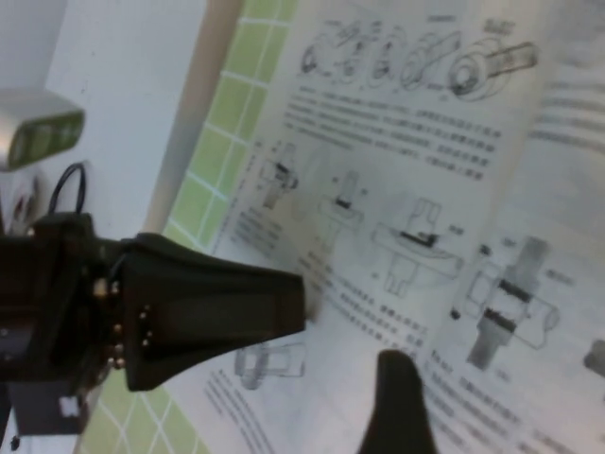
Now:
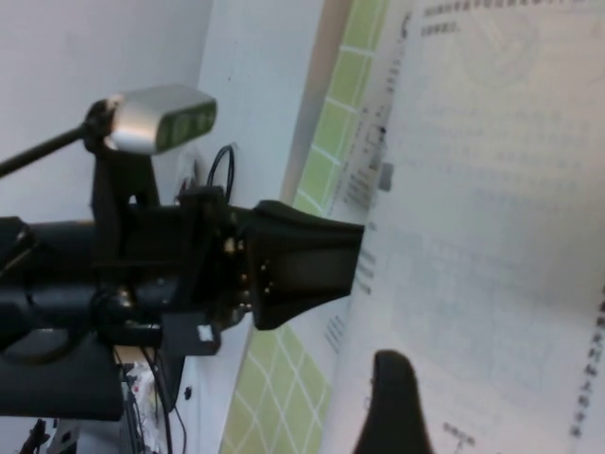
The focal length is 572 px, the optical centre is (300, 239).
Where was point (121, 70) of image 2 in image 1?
out of view
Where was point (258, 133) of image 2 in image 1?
[118, 153]
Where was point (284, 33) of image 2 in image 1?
[153, 49]
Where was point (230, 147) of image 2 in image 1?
[81, 165]
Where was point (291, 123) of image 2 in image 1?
[160, 146]
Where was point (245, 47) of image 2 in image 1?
[104, 58]
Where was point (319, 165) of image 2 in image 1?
[196, 196]
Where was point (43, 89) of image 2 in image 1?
out of view
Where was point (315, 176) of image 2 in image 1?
[190, 207]
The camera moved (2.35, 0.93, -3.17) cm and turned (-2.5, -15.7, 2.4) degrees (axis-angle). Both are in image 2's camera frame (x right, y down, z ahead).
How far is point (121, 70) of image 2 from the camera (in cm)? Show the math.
Same point in image 1: out of view, so can't triangulate
Depth by eye ≈ 126.1 cm
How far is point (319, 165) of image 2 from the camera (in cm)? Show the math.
Same point in image 1: (196, 196)
Lens distortion: small
With the camera's turn undone = (196, 196) rotated by (2.5, 15.7, -2.4) degrees = (352, 172)
Shift in x = 352 - 319 = 33 px
Pixels from centre = 352 - 300 = 52 px
Depth = (focal length · move right - pixels from centre · move ahead) / shift = (572 · 2.35 - 52 · (-3.17)) / 33 = (1344.2 - (-164.84)) / 33 = 1509.04 / 33 = 45.7 cm
